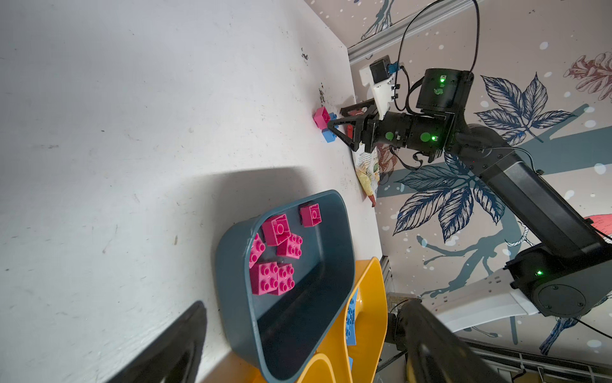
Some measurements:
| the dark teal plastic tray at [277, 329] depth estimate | 28.2 centimeters |
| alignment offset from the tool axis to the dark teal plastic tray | left: 3.4 centimeters, down: 19.4 centimeters |
